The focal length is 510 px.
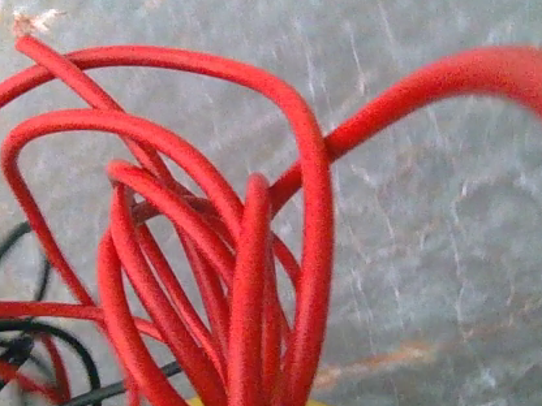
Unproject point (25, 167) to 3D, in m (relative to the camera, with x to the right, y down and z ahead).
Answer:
(-0.203, -0.029, 0.417)

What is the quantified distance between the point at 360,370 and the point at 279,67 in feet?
0.429

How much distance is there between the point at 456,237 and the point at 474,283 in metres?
0.014

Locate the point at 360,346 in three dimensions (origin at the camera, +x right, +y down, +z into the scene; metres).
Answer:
(0.028, 0.046, 0.159)

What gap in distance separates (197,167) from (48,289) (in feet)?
0.959

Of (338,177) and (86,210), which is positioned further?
(86,210)

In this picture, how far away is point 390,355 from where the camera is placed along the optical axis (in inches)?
5.96

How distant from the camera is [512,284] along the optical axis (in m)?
0.133

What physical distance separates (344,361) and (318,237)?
0.362ft

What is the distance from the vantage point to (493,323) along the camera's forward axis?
0.439 feet

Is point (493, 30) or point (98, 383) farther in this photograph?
point (98, 383)

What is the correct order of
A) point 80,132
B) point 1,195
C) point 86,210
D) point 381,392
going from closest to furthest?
point 381,392, point 86,210, point 80,132, point 1,195

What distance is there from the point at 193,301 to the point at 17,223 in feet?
0.796

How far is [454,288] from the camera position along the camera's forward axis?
0.144 metres

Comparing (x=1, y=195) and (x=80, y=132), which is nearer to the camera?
(x=80, y=132)

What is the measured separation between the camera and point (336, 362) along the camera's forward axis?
16.4cm

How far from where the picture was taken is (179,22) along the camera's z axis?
29.5 cm

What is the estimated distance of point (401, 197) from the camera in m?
0.164

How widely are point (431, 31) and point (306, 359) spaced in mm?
143

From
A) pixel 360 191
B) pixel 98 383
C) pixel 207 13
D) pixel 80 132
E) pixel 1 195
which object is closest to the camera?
pixel 360 191

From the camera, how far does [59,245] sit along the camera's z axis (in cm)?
33.3

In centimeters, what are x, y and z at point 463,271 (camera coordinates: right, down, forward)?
(5.4, 1.9, 14.3)

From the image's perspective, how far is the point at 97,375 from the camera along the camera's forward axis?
0.242 metres
